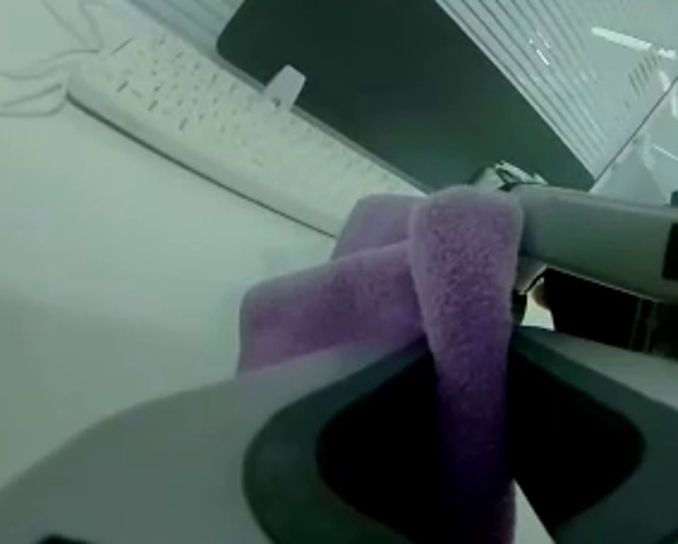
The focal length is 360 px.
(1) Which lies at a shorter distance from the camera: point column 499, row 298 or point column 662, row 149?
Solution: point column 499, row 298
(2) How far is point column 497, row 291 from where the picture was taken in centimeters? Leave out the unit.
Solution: 9.4
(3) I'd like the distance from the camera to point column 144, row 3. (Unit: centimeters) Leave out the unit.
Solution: 38.8
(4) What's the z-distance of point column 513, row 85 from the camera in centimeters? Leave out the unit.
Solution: 49.6
